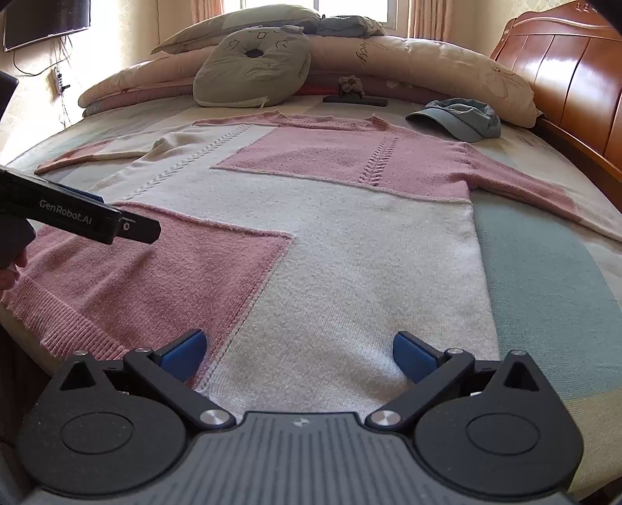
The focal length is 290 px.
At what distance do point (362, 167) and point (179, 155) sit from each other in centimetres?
25.5

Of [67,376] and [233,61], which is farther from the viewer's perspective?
[233,61]

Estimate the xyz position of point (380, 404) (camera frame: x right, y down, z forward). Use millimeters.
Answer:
(37, 64, 120)

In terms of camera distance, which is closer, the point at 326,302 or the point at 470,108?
the point at 326,302

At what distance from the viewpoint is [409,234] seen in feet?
0.704

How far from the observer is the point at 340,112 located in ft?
1.804

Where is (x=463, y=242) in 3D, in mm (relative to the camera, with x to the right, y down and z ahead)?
(127, -19, 202)

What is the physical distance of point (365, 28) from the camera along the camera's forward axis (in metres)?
0.653

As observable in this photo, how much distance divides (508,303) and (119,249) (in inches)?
11.82

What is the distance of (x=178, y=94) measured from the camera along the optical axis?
89.7 cm

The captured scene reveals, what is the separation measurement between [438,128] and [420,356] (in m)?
0.548

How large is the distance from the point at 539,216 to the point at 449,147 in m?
0.188

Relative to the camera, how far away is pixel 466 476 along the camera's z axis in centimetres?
3.5

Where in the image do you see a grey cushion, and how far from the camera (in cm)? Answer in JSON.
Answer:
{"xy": [253, 74], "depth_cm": 58.9}

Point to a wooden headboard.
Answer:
(572, 78)

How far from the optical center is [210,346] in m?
0.144

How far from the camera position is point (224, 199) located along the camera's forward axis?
0.849 ft

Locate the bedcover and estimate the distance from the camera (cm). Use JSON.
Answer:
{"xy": [544, 280], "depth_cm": 17.6}

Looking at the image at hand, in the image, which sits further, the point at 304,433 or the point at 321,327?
the point at 321,327

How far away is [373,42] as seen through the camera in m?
0.653

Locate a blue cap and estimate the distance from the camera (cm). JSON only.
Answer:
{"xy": [459, 119], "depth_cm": 47.4}
